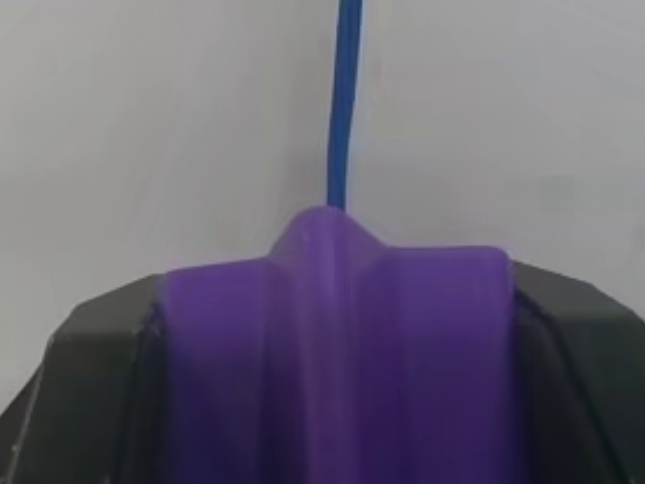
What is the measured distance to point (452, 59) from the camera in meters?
0.110

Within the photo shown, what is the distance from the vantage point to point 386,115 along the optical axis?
0.355 feet

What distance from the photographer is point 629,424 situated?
67mm

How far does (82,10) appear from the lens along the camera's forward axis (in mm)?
114

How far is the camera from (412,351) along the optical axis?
79 mm

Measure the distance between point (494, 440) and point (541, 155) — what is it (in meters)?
0.042

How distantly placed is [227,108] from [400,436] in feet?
0.161

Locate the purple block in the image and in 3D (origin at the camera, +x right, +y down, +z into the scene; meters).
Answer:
(340,412), at (0.001, 0.013, 0.074)

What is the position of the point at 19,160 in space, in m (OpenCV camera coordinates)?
(-0.036, -0.010, 0.108)

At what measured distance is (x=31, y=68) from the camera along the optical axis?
11.2cm

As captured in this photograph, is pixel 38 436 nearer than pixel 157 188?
Yes

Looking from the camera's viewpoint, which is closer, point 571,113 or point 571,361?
point 571,361

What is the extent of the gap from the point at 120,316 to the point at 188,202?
2.8 centimetres

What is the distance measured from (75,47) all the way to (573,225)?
0.207 feet

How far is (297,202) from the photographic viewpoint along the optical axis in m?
0.106

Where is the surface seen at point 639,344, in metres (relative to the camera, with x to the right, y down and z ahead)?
(0.025, 0.008, 0.074)

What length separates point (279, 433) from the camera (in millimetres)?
76

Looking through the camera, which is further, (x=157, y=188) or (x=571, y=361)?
(x=157, y=188)
